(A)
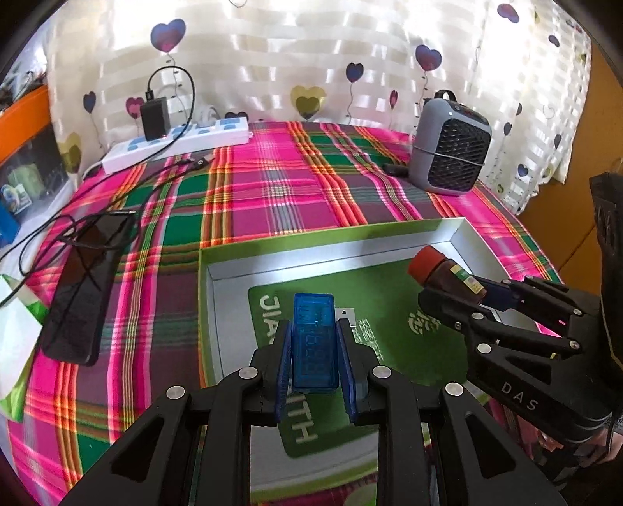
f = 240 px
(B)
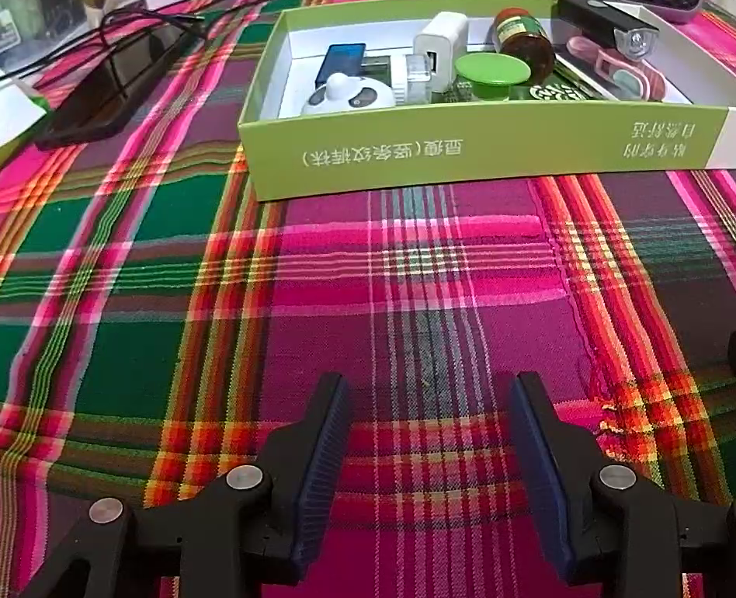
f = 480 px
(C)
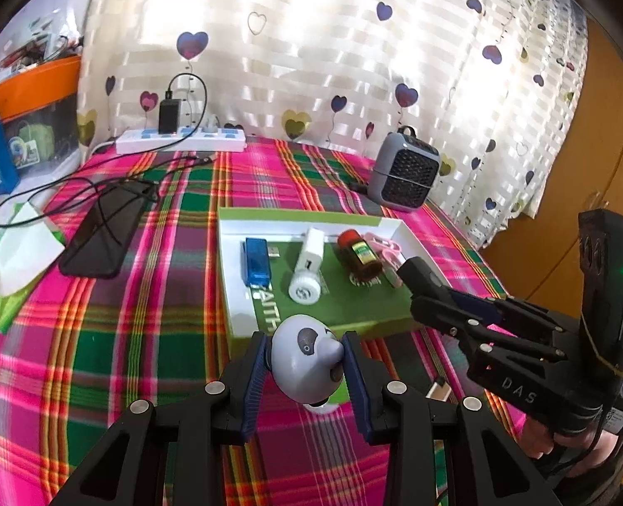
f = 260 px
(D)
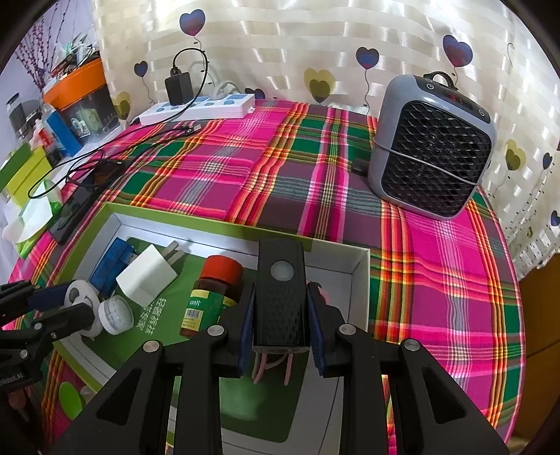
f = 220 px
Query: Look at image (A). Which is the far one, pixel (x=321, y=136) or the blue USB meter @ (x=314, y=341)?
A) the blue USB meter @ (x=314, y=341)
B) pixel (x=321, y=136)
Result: B
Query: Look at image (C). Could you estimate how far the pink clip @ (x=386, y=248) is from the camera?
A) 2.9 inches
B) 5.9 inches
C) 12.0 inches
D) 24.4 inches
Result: C
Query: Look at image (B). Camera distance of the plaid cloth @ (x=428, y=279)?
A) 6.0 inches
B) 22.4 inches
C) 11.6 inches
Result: A
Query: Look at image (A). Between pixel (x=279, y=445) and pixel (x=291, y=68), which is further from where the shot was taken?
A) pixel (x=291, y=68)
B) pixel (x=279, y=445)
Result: A
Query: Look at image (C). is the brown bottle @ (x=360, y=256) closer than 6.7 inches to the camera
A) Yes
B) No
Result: B
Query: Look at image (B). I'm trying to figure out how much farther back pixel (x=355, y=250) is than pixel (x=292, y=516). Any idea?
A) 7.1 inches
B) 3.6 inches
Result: B
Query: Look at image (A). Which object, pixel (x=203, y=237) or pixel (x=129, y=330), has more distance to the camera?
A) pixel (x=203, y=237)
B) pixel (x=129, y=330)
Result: A
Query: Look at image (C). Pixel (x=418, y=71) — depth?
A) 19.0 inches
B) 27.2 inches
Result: A
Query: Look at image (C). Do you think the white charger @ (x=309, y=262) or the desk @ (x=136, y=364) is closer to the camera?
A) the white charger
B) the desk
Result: B
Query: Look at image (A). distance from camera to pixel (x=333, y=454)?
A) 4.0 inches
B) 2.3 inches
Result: A
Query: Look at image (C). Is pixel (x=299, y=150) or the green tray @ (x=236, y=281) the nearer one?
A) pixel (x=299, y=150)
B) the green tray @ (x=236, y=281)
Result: B
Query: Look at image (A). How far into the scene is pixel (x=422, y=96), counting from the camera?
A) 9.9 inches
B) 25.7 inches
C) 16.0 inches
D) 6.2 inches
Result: C
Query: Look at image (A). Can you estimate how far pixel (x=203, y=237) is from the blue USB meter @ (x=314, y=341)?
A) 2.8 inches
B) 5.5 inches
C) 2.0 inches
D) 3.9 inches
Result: B
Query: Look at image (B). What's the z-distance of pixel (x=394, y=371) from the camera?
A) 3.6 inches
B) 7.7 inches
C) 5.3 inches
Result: C
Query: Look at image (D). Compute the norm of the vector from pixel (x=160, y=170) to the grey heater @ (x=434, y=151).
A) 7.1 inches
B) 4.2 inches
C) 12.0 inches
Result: C
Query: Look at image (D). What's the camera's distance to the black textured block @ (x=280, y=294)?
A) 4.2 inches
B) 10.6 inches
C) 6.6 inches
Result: A
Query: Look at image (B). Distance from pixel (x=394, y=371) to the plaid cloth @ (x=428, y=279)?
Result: 1.4 inches.
